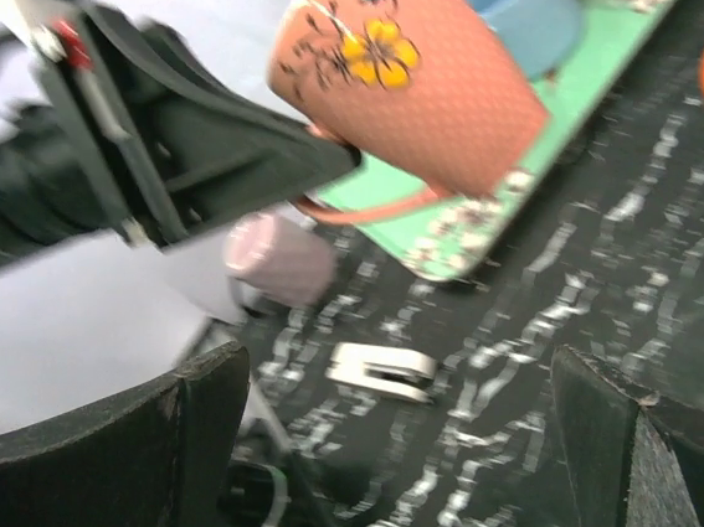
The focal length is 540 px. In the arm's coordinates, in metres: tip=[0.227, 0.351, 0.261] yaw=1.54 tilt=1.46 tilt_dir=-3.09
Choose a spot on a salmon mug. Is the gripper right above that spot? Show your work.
Salmon mug: at (392, 68)
Spot straight below the gripper: (659, 496)
Error right in the picture ≈ 0.003 m
Error up in the picture ≈ 0.115 m
Picture right, in the arm's axes = (cos(yaw), sin(yaw)) = (cos(1.54), sin(1.54)) = (0.031, 1.000)
Picture up, in the arm's axes = (-sin(yaw), cos(yaw)) = (-1.000, 0.031)
Move = error right × picture right + error up × picture up = 0.003 × (0.031, 1.000) + 0.115 × (-1.000, 0.031) = (-0.115, 0.007) m
New position = tip + move = (0.227, 0.351) + (-0.115, 0.007) = (0.112, 0.358) m
Distance to move = √((-0.115)² + 0.007²) = 0.115 m
Lined up (within 0.02 m)? 0.115 ≥ 0.02, so no
